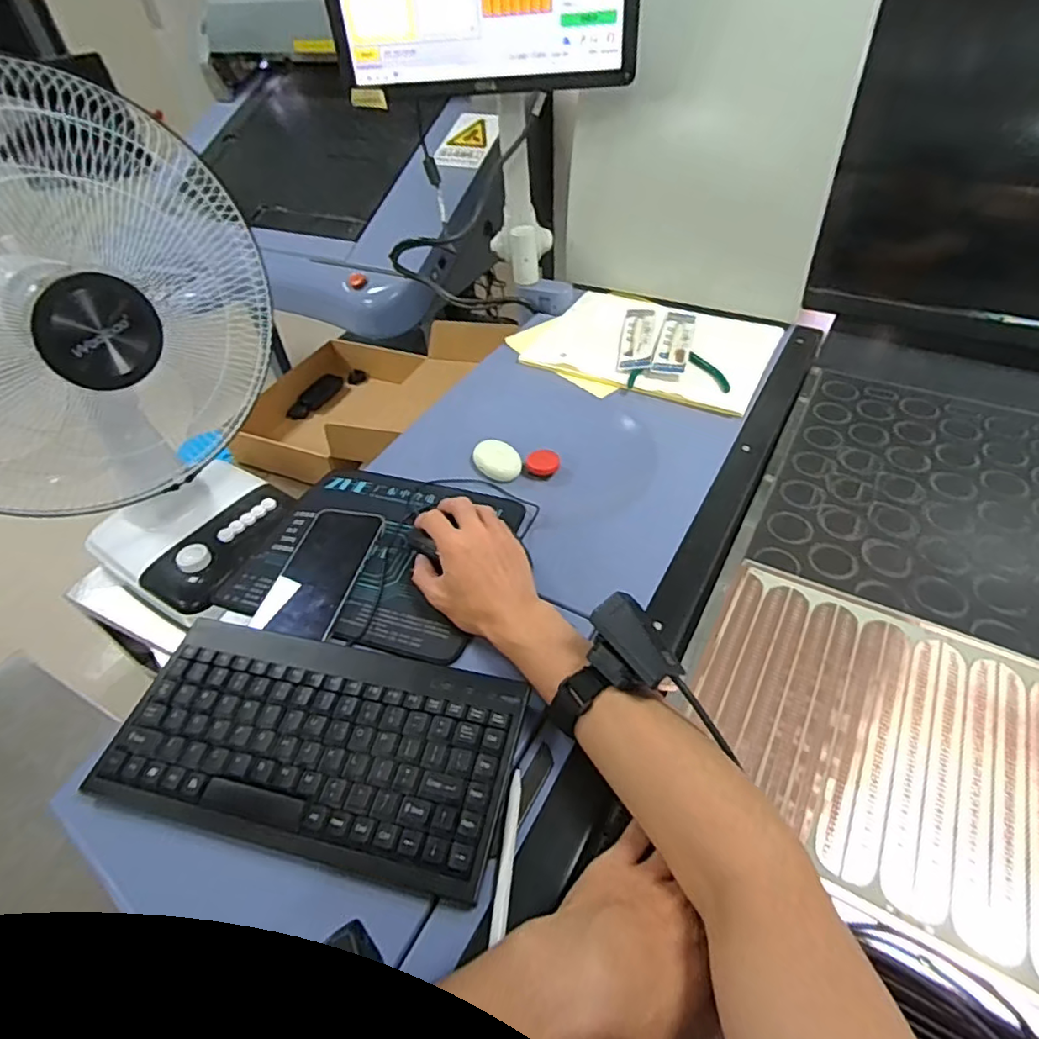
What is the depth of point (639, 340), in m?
0.819
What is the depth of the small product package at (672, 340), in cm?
81.3
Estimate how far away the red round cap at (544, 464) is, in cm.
69.4
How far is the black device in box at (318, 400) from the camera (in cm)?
129.4
